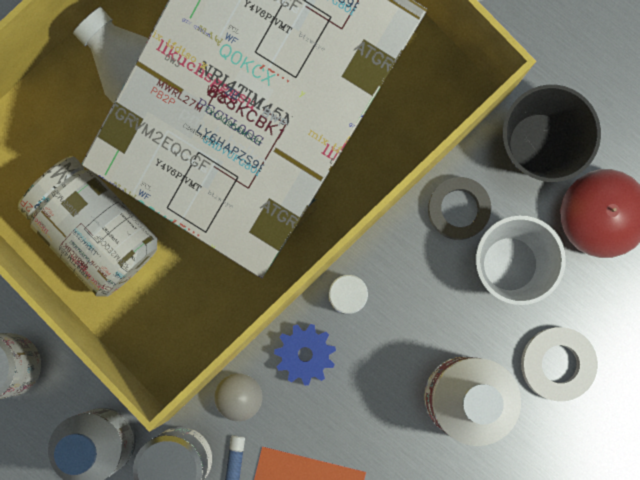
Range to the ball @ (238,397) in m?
1.40
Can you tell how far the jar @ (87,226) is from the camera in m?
1.37
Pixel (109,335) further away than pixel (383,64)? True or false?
True.
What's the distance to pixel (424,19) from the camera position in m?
1.45
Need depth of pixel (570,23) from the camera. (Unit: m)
1.46
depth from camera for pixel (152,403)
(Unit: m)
1.38
